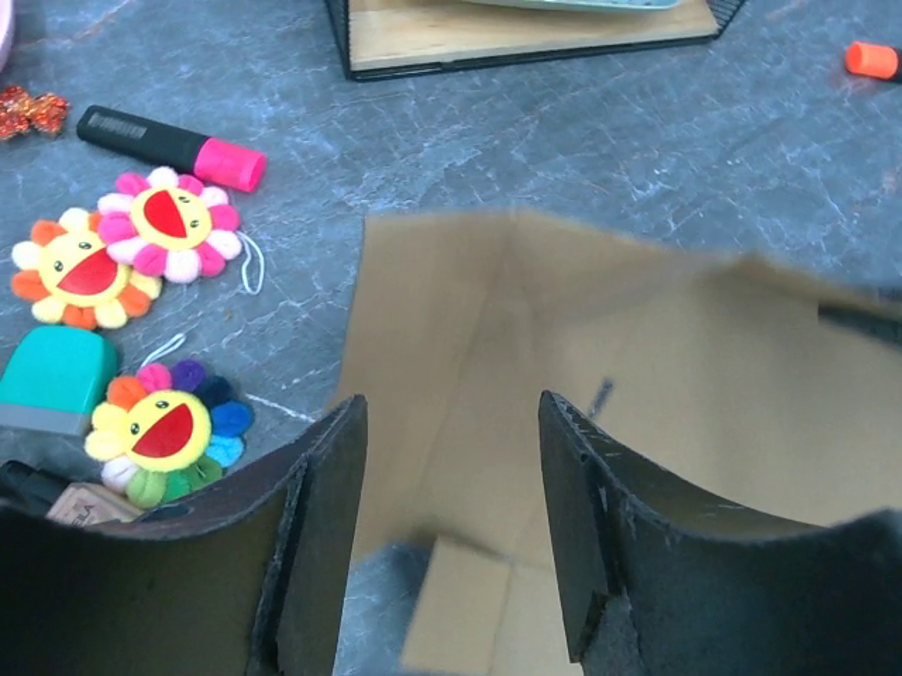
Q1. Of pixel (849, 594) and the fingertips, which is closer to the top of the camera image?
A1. the fingertips

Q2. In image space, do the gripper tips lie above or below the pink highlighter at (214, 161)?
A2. below

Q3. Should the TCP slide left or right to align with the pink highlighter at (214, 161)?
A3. left

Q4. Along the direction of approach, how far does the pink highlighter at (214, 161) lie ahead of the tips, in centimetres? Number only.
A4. 19.9

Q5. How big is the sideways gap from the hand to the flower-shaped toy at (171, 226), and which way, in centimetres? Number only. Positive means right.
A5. -15.2

